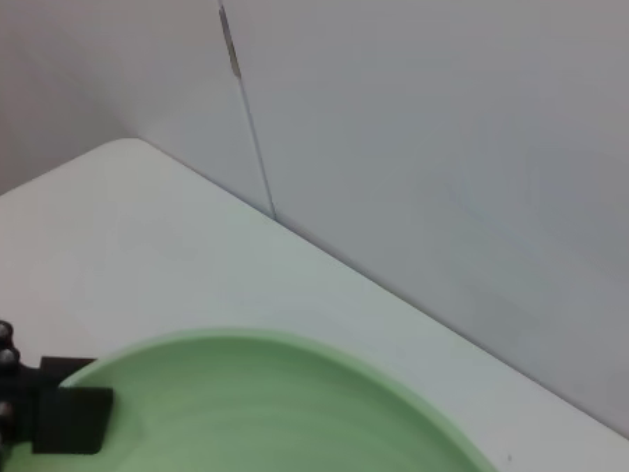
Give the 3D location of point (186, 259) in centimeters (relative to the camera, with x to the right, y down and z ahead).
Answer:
(-9.4, 1.7, 62.6)

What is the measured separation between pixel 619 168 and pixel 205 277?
1.098 ft

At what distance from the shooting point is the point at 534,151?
38.1cm

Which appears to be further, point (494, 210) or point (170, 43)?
point (170, 43)

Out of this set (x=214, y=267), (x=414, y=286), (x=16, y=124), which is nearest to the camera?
(x=414, y=286)

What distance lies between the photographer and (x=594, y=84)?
13.16 inches

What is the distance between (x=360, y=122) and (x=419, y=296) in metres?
0.123

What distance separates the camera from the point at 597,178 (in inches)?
14.14

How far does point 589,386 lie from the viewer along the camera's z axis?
44.2cm

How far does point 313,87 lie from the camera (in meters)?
0.501

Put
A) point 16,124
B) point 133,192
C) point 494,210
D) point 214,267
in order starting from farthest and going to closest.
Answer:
1. point 16,124
2. point 133,192
3. point 214,267
4. point 494,210

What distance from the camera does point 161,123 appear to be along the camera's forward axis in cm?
71.1

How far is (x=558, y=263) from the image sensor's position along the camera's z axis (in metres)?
0.409

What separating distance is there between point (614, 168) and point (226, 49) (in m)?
0.293

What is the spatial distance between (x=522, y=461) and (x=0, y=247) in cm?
43.7

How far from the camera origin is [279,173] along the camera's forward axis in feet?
1.956

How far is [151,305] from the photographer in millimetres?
591

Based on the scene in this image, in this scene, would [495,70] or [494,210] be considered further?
[494,210]

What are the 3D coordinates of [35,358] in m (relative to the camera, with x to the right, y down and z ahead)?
(-0.182, 0.080, 0.568)

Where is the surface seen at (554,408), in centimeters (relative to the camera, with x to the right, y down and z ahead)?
(13.5, 9.7, 46.5)

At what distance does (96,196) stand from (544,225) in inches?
16.73

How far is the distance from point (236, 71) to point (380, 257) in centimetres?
15.4

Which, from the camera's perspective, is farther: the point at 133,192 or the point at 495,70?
the point at 133,192
